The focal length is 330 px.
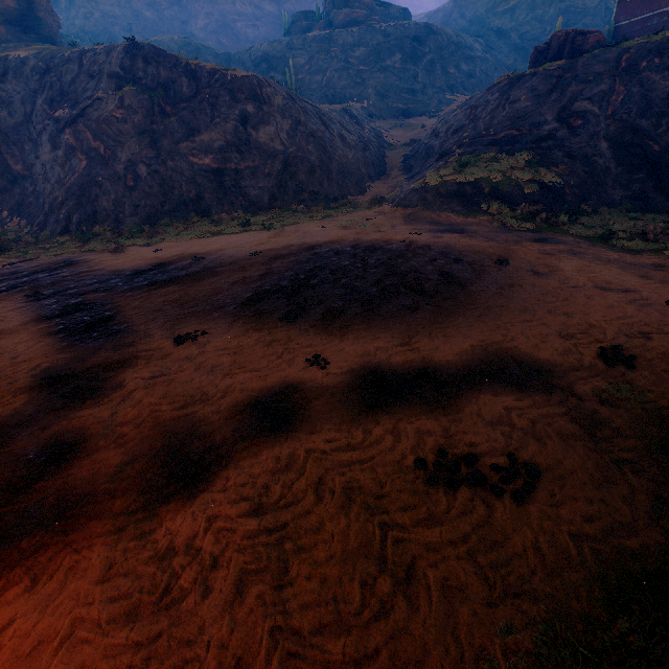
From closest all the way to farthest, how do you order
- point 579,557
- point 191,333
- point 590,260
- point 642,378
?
point 579,557 → point 642,378 → point 191,333 → point 590,260

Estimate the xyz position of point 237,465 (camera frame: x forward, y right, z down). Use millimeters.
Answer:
(4516, -1305, 1771)

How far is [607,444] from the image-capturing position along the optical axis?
178 inches

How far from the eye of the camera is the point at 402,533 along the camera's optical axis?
143 inches

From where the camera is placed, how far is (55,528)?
410 cm

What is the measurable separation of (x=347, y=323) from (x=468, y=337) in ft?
9.25

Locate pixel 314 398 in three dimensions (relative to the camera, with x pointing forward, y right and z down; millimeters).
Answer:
(5758, -351, 1107)

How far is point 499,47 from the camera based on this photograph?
183 feet

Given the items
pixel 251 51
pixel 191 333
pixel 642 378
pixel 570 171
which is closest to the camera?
pixel 642 378

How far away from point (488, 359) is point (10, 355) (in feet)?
36.1

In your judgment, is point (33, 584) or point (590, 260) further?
point (590, 260)

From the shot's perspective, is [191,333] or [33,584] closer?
[33,584]

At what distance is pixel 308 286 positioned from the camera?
1085 cm

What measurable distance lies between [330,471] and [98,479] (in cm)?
330

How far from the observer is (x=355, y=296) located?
9.88 meters

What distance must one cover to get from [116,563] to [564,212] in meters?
20.6

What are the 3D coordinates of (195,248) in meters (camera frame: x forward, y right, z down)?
(16.86, -6.98, -4.35)

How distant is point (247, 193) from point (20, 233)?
1561 cm

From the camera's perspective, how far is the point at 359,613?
3.09m

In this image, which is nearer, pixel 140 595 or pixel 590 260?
pixel 140 595

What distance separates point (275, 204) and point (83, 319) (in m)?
17.0

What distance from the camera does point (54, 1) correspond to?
64250 mm

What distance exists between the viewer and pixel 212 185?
78.7 ft
